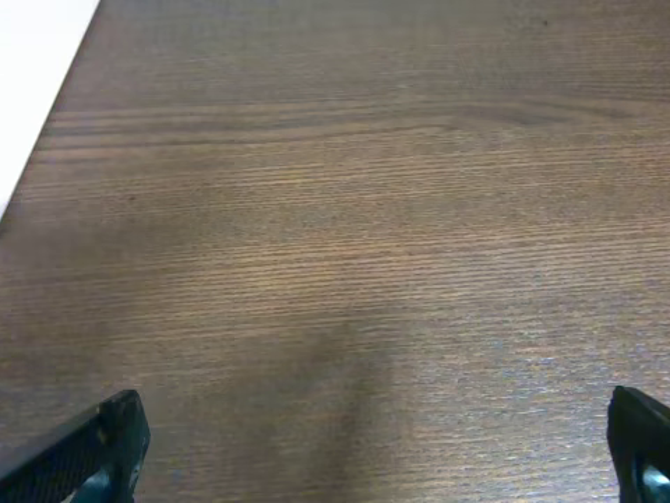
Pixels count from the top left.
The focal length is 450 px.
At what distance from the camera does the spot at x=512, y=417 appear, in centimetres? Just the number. 16.9
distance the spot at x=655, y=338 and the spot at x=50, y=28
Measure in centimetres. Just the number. 37.5
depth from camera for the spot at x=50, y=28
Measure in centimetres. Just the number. 29.2
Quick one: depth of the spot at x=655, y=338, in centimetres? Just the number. 18.0
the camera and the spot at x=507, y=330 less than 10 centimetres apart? No
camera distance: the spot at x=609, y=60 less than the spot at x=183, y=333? No
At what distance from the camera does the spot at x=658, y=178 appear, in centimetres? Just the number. 21.9
